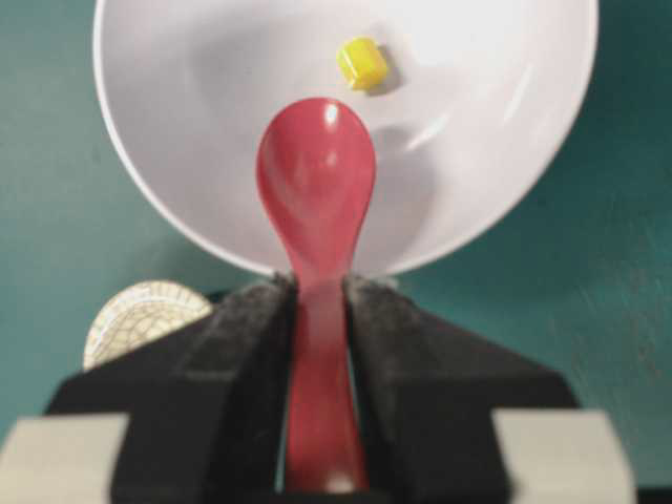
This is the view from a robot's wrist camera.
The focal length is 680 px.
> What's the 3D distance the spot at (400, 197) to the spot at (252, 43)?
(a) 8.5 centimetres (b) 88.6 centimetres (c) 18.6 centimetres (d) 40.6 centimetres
(a)
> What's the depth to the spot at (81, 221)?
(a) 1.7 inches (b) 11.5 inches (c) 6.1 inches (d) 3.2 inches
(b)
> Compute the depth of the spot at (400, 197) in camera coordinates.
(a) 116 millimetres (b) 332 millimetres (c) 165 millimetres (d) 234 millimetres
(d)
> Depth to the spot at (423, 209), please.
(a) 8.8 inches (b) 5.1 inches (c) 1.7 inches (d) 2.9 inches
(a)
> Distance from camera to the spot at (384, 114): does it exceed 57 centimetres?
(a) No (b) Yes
(a)
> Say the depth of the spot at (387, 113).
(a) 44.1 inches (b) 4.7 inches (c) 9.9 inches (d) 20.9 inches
(c)
